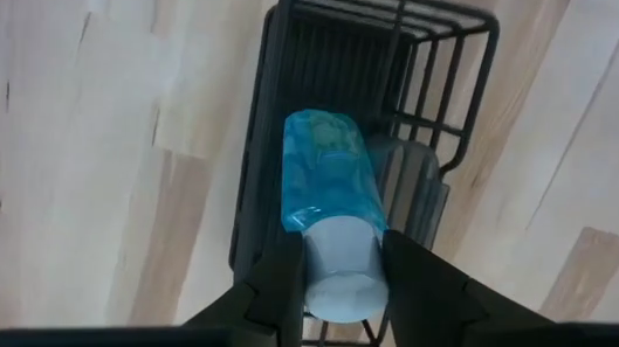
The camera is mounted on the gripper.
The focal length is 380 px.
1. How far away from the viewer does the white cap at pixel [345, 270] sit?
(A) 92mm
(B) 186mm
(C) 45mm
(D) 376mm
A
2. How far does point [218, 123] lie from the point of view of this shot?
(A) 412mm
(B) 1388mm
(C) 224mm
(D) 756mm
C
3. Find the distance between point [527, 188] and the camera.
(A) 107mm
(B) 69mm
(C) 259mm
(D) 167mm
C
4. Please report the distance between the lens and point [530, 44].
(A) 133mm
(B) 233mm
B
5. Give the 3D distance separating point [551, 125] and the white cap at pixel [345, 270].
(A) 449mm
(B) 1786mm
(C) 225mm
(D) 895mm
C
6. Estimate the distance between the camera and point [211, 11].
(A) 208mm
(B) 391mm
A
7. I want to know how far point [151, 127] is from point [463, 22].
(A) 301mm
(B) 194mm
B
